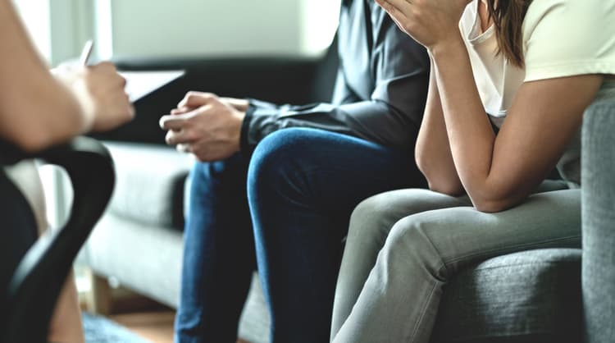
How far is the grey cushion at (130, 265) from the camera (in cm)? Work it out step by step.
Edges: (88, 240), (180, 280)
True span ≈ 23.5 cm
Span in the image = √((180 - 88)² + (280 - 240)²) = 100 px
Focal length ≈ 1400 px
Depth = focal length × true span / span in the image = 1400 × 23.5 / 100 = 329.0 cm
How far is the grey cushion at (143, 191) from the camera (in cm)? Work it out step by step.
Edges: (113, 161), (193, 161)
True span ≈ 18.1 cm
Span in the image = 193 - 113 = 80 px
Depth = focal length × true span / span in the image = 1400 × 18.1 / 80 = 316.8 cm
